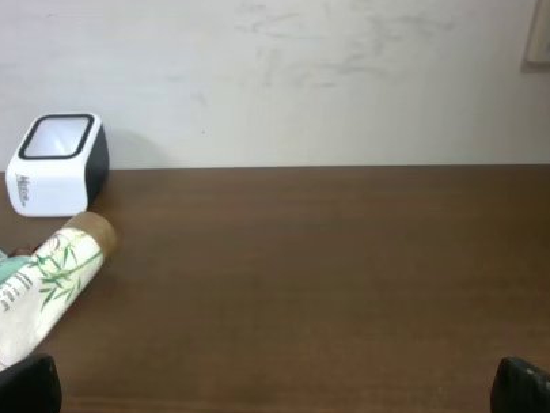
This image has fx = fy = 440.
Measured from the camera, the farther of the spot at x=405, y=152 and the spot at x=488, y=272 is the spot at x=405, y=152.
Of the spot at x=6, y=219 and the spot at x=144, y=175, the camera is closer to the spot at x=6, y=219.
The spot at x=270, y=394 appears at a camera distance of 29.1 cm.
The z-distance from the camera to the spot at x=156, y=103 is 59.4 cm.
